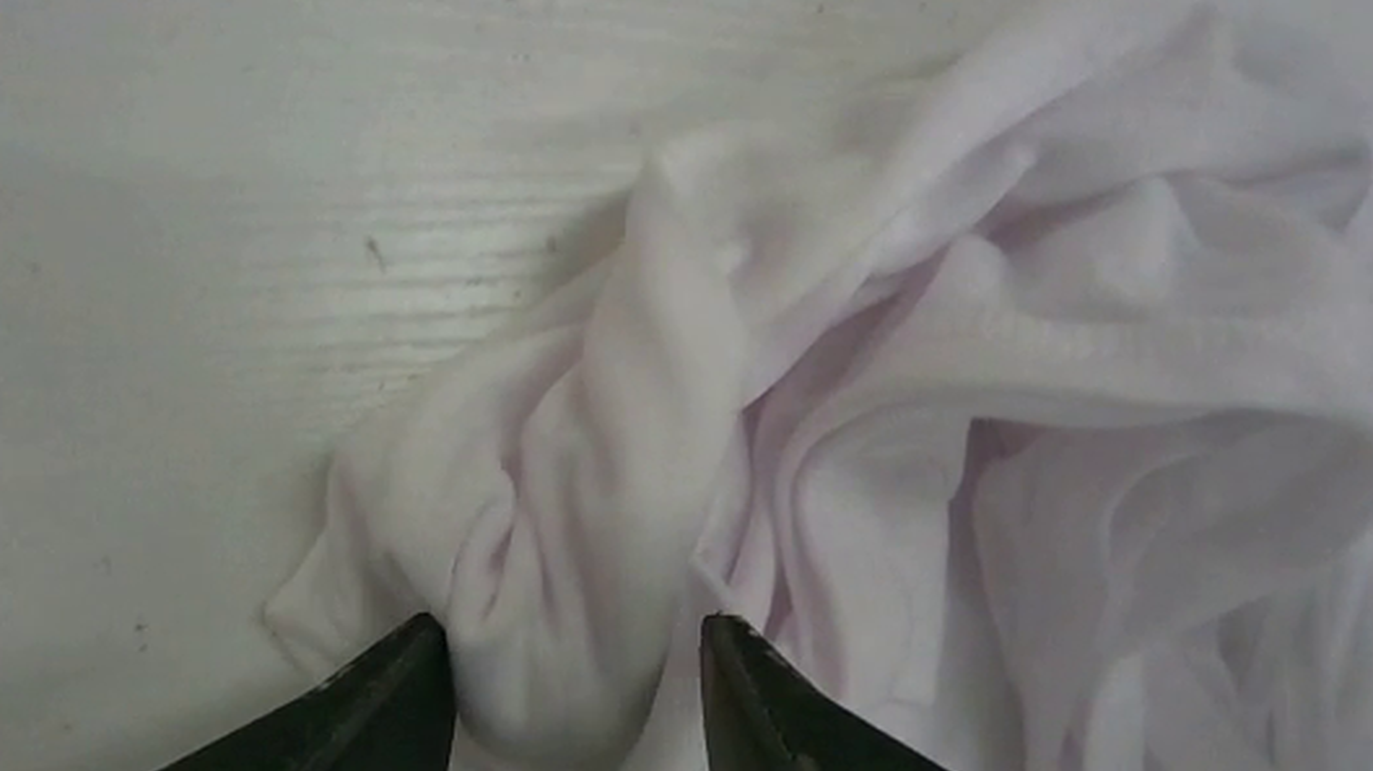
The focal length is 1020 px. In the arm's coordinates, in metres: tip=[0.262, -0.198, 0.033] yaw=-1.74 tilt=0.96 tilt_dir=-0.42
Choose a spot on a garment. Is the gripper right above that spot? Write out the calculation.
Garment: at (992, 382)
Where the gripper would land: (574, 638)
Gap right in the picture ≈ 0.056 m
Gap up in the picture ≈ 0.037 m
Picture right, in the arm's axes = (cos(yaw), sin(yaw)) = (cos(-1.74), sin(-1.74)) = (-0.168, -0.986)
Picture up, in the arm's axes = (-sin(yaw), cos(yaw)) = (0.986, -0.168)
Move = gap right · picture right + gap up · picture up = 0.056 · (-0.168, -0.986) + 0.037 · (0.986, -0.168) = (0.027, -0.061) m
New position = tip + move = (0.262, -0.198) + (0.027, -0.061) = (0.289, -0.259) m
Length of the move = √(0.027² + (-0.061)²) = 0.067 m
Lined up (within 0.02 m)? 0.067 ≥ 0.02, so no
